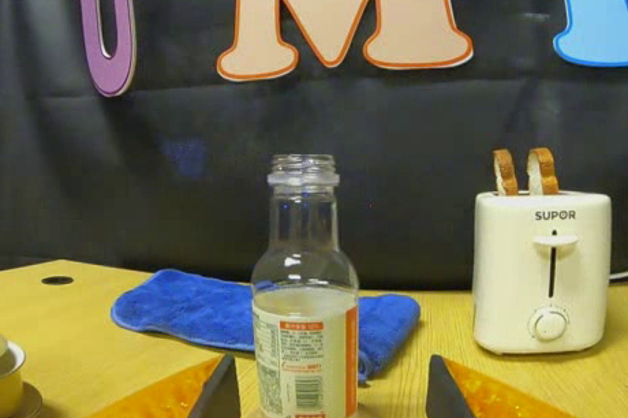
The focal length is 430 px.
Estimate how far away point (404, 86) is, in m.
0.596
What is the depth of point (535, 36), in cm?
55.2
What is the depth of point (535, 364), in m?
0.341
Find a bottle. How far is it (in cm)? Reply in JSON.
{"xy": [305, 276], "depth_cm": 22.5}
